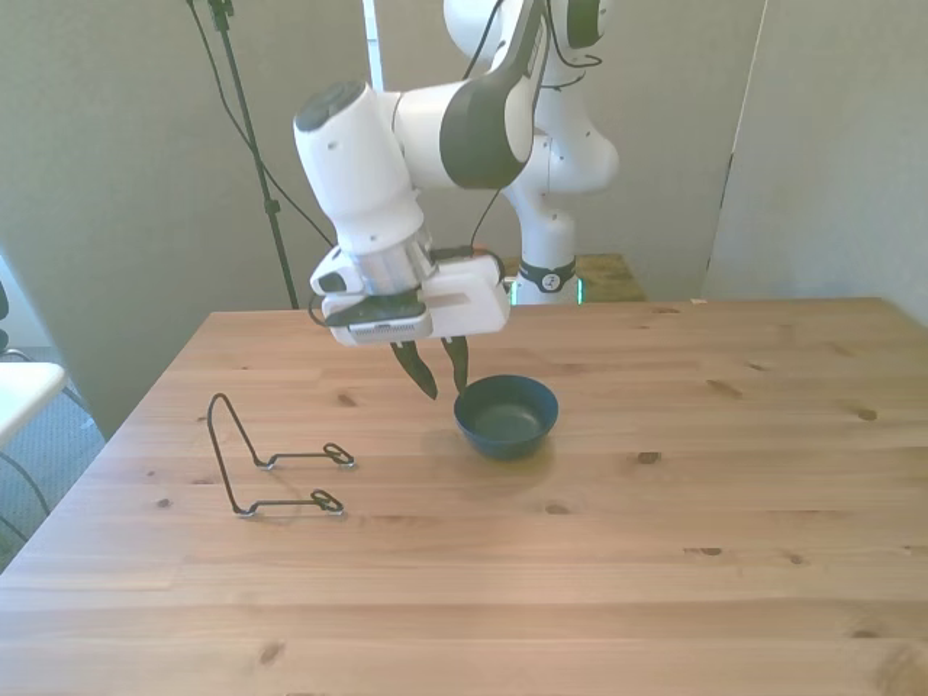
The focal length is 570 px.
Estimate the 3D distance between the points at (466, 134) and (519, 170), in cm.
6.9
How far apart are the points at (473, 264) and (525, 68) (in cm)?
19.2
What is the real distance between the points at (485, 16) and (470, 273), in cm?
28.7
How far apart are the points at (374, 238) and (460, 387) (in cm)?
22.2
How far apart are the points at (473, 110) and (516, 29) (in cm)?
13.7
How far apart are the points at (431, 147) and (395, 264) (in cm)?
11.1
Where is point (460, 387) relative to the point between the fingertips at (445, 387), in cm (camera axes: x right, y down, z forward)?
1.8, -0.2, -2.2
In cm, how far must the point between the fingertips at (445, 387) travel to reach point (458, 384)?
3.0
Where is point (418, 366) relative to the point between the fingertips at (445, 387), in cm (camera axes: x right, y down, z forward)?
-3.1, -2.7, -3.0
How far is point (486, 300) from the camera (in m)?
0.562
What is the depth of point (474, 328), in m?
0.590
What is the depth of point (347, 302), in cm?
60.5
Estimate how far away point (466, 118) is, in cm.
48.4
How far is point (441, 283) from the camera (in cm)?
56.0
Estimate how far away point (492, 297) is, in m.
0.562
